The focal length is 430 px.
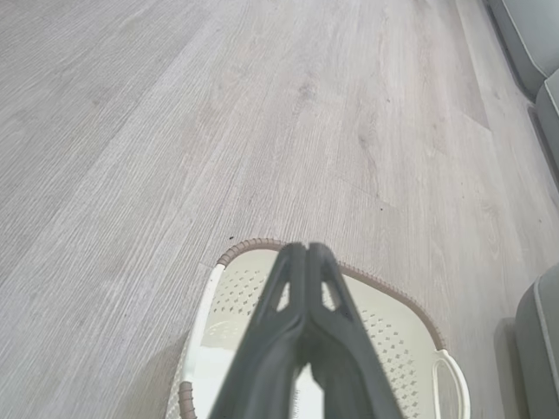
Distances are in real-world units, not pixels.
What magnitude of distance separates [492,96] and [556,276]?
1.116 metres

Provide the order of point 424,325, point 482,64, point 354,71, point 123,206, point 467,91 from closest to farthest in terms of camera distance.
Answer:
point 424,325 → point 123,206 → point 354,71 → point 467,91 → point 482,64

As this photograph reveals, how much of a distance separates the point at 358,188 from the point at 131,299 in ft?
1.635

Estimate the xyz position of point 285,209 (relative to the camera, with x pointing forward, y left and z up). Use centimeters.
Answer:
(73.6, -1.0, 0.0)

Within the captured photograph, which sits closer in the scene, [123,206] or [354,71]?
[123,206]

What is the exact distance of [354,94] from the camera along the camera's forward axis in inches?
42.56

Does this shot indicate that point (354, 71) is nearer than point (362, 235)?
No

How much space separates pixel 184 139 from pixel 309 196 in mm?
242

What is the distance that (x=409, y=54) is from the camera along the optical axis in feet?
4.681

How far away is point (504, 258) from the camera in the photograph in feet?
3.163

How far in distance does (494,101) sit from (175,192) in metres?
1.399

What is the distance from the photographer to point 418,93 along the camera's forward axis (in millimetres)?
1280

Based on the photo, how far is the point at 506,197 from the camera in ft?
3.778

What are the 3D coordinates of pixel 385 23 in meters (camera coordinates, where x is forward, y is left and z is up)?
(1.501, -0.382, 0.681)

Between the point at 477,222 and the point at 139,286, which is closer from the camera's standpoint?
the point at 139,286

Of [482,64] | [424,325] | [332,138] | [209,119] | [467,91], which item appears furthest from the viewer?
[482,64]

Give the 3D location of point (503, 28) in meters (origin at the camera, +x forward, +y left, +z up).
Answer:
(2.154, -1.206, 0.984)

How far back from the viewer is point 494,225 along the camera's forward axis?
1028 mm

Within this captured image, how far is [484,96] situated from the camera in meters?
1.544

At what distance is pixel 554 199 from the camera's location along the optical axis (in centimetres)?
129.8

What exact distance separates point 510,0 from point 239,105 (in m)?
2.143

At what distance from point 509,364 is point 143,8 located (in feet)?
3.321

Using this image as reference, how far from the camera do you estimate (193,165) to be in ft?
2.307
